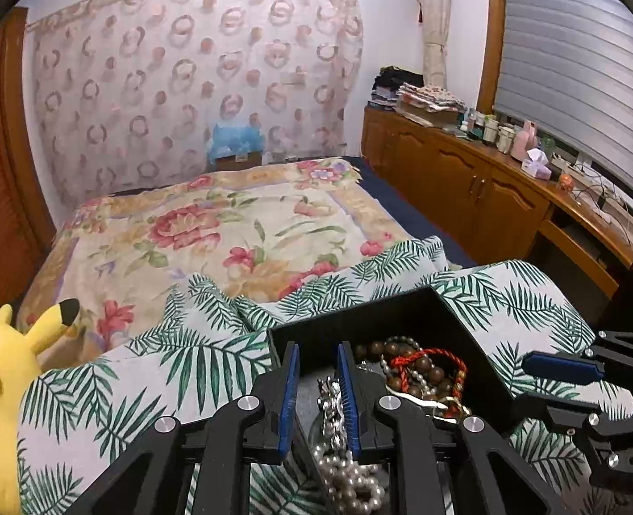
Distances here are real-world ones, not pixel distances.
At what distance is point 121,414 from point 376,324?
8.52 inches

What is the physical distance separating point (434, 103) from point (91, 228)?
1.781 m

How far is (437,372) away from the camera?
17.8cm

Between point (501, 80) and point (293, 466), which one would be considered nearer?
point (293, 466)

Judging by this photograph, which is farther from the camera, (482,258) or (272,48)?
(272,48)

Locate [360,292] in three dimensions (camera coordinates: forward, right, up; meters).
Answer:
(0.610, 0.099, -0.078)

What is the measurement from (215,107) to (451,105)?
4.831ft

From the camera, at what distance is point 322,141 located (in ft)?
6.268

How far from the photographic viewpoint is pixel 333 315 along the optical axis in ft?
0.566

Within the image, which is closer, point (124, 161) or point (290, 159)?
point (124, 161)

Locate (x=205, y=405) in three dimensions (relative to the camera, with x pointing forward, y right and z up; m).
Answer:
(0.169, -0.082, -0.106)

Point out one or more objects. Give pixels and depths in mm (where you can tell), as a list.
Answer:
- pearl strand [356,483]
- silver chain [330,402]
- black box [463,334]: 168 mm

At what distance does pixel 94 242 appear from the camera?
29.61 inches

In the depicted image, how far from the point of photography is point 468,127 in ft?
4.543

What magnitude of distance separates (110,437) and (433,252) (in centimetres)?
77.3

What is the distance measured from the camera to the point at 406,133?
157.7cm

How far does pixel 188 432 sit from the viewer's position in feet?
0.217

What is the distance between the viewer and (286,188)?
3.602 feet
